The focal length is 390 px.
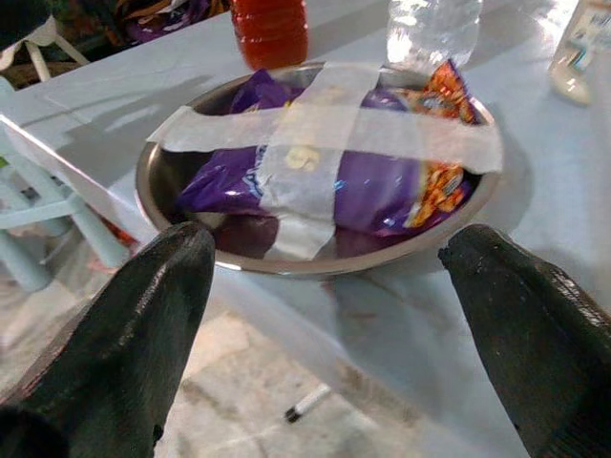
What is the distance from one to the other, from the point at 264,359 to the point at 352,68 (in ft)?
2.732

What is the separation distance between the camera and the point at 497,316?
0.261 feet

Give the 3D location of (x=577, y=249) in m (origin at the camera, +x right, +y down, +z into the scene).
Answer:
(0.114, 0.010, 0.159)

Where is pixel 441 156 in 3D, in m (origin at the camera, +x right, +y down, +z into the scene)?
(0.055, -0.028, 0.155)

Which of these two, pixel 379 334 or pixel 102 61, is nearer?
pixel 379 334

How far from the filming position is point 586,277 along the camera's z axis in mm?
149

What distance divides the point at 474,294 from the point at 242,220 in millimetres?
117

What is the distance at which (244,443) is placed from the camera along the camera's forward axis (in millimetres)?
813

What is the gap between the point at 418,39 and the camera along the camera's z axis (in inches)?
9.95

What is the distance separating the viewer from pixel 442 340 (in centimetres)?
13.7

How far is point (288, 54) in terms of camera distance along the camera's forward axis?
12.53 inches

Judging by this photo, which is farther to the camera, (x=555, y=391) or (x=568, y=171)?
(x=568, y=171)

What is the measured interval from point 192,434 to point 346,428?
1.100 feet

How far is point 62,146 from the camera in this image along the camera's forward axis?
27.9 centimetres

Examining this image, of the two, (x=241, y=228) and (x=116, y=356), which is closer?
(x=116, y=356)

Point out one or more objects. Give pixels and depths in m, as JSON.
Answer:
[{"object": "purple snack bag", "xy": [381, 192], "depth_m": 0.149}, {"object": "steel bowl", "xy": [182, 172], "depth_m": 0.195}]

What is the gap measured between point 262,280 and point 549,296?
0.112 metres

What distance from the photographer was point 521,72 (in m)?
0.272
